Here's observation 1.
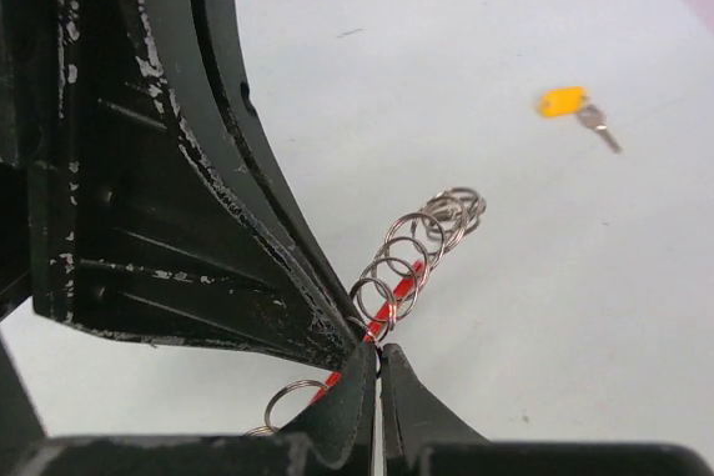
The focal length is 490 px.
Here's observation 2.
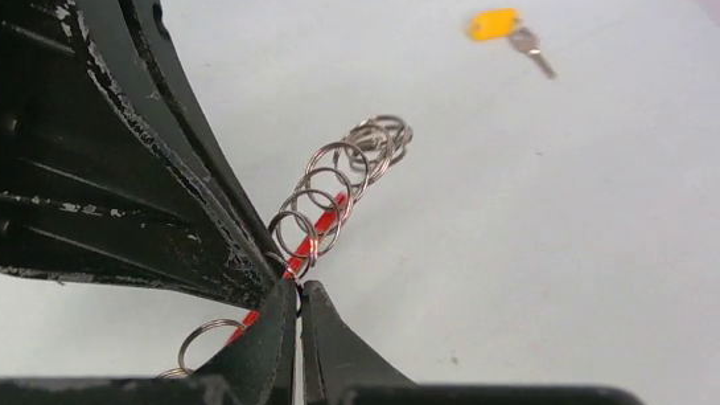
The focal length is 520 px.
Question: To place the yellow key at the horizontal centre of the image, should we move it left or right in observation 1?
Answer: left

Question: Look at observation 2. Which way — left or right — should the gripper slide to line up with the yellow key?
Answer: right

